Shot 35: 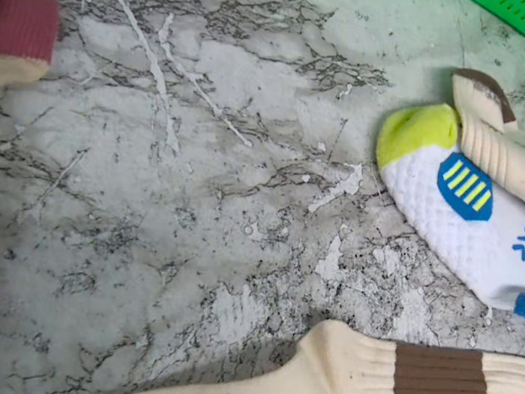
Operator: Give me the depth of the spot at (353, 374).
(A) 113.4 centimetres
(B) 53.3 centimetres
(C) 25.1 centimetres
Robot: C
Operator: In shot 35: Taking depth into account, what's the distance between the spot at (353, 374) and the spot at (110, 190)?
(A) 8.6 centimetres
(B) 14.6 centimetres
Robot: B
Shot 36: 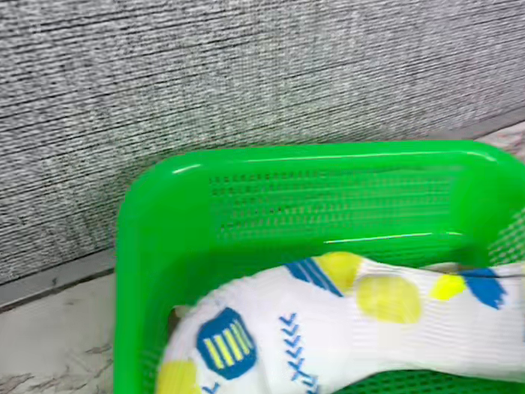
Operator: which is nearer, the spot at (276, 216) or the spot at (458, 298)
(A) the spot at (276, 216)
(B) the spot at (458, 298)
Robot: B
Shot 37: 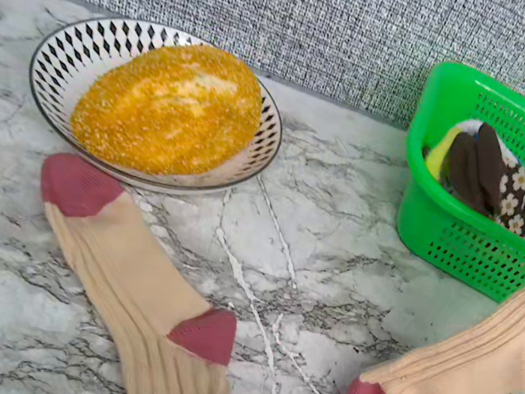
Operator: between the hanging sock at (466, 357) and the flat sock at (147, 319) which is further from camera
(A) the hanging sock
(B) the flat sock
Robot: B
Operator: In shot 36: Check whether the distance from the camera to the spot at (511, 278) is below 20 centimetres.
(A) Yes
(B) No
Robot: B
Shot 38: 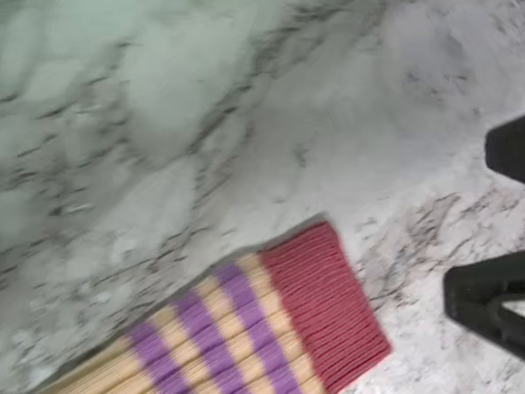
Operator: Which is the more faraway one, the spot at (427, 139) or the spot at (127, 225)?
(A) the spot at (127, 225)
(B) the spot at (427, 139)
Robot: B
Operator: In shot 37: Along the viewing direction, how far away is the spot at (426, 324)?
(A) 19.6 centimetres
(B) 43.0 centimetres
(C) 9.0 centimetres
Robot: B
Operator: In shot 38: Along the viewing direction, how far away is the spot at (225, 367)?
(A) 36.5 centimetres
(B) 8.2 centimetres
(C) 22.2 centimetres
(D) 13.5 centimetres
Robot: C
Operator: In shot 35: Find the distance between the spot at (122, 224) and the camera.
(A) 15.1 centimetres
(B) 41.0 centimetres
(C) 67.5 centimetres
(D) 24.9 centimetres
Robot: D
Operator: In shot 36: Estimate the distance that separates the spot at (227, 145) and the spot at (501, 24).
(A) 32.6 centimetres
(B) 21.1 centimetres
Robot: A
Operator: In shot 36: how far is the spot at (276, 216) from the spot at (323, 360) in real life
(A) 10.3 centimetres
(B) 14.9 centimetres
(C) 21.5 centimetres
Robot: B
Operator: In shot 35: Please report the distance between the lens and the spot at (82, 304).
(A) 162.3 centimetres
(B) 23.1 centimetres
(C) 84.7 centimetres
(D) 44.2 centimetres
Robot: B
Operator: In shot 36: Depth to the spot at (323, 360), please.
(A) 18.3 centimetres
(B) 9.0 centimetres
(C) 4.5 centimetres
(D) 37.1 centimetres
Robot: D
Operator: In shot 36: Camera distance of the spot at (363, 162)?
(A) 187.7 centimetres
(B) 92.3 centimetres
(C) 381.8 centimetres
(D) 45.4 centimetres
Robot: D
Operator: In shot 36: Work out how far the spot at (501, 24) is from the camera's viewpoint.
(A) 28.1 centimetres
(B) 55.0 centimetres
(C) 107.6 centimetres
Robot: B
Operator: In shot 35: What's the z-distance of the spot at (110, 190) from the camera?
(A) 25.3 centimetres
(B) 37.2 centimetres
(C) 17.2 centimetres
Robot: A
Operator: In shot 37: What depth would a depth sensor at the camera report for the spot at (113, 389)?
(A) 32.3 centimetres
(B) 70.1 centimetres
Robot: A
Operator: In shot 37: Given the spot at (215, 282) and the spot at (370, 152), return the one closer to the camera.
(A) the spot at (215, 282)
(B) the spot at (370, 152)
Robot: A
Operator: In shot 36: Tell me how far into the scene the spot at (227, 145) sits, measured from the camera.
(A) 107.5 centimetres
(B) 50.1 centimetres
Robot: B
